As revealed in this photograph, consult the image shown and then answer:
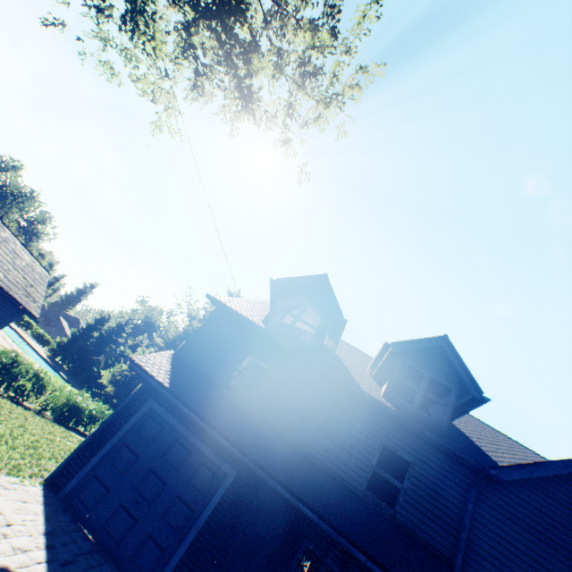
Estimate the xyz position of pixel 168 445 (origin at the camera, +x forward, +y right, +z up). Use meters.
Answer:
(8.25, -3.39, -4.60)

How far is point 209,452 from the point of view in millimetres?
8133

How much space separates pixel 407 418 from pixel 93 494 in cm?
882

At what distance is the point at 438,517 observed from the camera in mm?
7430

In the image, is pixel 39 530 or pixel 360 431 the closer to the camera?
pixel 39 530

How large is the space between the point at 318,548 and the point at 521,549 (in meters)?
5.06

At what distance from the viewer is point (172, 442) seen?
8.30 metres

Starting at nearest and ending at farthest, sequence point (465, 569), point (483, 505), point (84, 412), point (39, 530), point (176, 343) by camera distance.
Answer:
point (39, 530)
point (465, 569)
point (483, 505)
point (84, 412)
point (176, 343)

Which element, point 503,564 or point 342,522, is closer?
point 342,522

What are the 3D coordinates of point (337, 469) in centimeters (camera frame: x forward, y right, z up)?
(800, 144, -513)

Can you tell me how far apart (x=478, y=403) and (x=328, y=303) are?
5.87m

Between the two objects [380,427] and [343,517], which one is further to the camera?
[380,427]

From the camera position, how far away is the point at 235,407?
8711mm

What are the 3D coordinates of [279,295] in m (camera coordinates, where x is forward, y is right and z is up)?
(12.35, -0.29, -0.41)

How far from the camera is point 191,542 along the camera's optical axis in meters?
6.93

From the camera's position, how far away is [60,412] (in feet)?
58.7

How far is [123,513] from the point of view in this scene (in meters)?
7.27

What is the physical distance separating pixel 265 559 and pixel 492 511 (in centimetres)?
598

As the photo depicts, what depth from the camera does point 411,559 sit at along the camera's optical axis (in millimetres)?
6410

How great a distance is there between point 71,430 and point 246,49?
2288 centimetres

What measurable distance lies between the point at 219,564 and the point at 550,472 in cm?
896

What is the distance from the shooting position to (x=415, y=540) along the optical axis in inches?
278

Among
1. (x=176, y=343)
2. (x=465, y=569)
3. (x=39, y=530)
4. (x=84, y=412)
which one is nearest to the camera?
(x=39, y=530)
